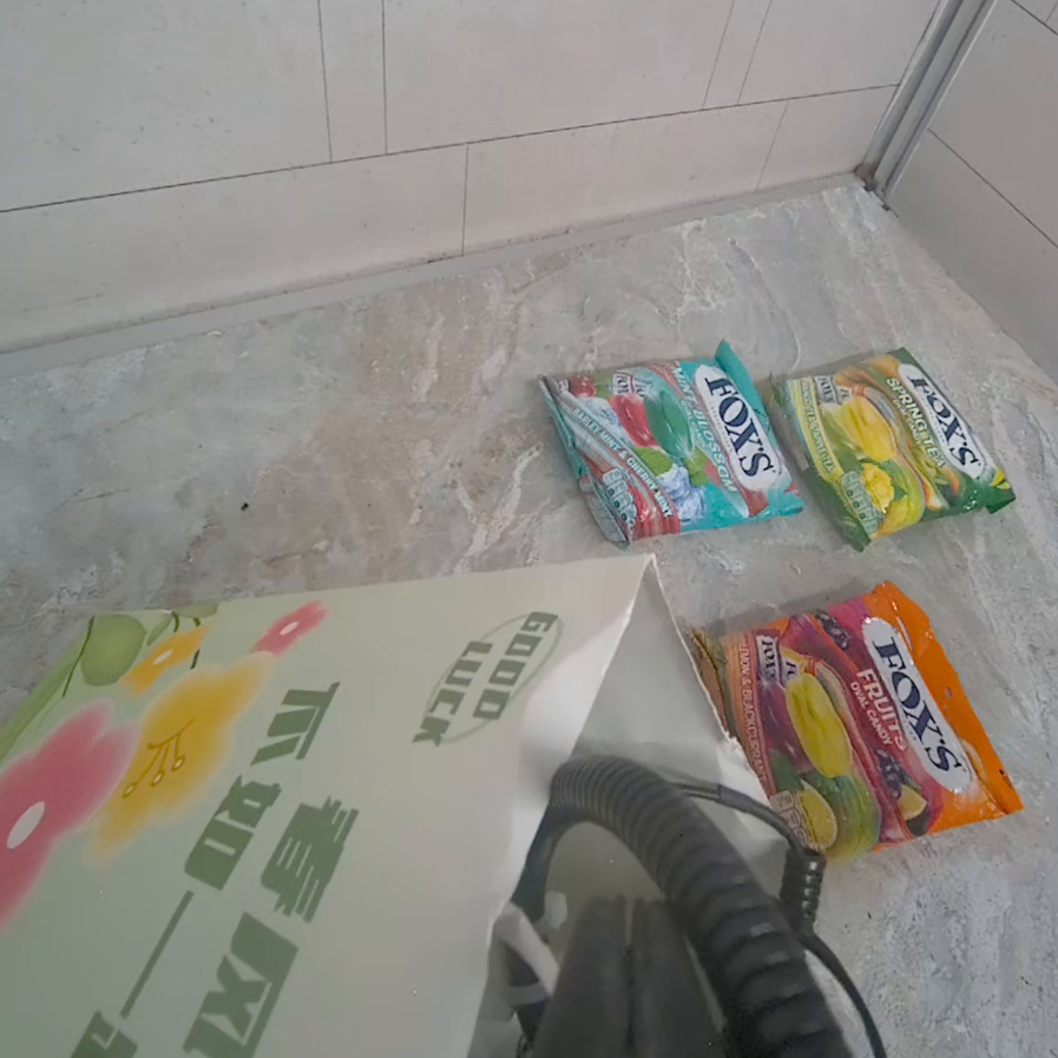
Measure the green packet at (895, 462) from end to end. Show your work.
Physical size ≈ 12.7 cm
Endpoints: (865, 355), (913, 522)
Size in the image = √((913 - 865)² + (522 - 355)²) = 174 px
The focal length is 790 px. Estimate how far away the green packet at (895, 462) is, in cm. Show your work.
Distance = focal length × physical size / size in the image = 790 × 12.7 / 174 = 57.7 cm
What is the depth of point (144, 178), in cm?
46.3
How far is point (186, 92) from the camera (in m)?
0.44
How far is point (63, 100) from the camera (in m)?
0.41
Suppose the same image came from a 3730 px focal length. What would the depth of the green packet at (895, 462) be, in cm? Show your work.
Distance = focal length × physical size / size in the image = 3730 × 12.7 / 174 = 272.2 cm
